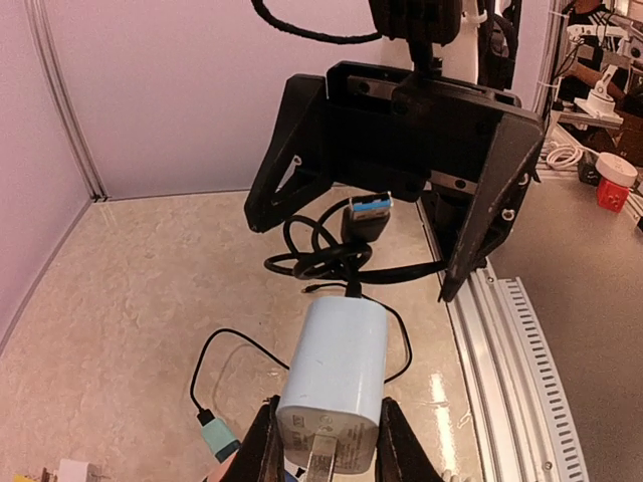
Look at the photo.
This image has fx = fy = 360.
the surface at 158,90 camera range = 24.3 in.
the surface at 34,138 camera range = 21.0 in.
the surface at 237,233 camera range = 23.3 in.
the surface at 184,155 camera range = 28.3 in.
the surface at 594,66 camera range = 20.5 in.
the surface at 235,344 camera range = 17.0 in.
